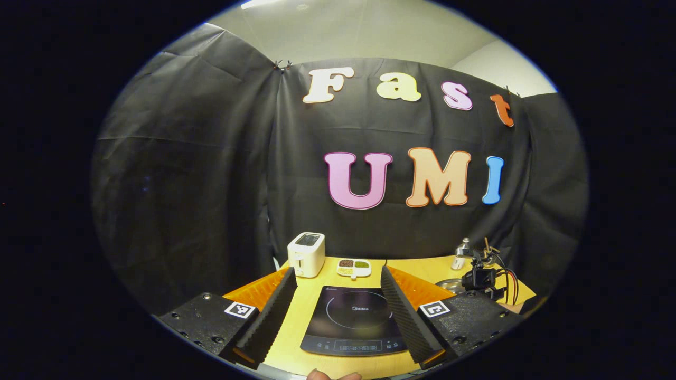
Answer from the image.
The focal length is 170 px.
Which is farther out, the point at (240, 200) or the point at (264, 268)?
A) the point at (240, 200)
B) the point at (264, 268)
B)
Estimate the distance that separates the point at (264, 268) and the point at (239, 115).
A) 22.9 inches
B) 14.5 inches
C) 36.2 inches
C)
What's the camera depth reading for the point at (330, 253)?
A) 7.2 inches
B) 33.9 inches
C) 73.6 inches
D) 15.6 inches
B)
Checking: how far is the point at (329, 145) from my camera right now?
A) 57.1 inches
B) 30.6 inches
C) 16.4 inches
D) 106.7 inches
B)
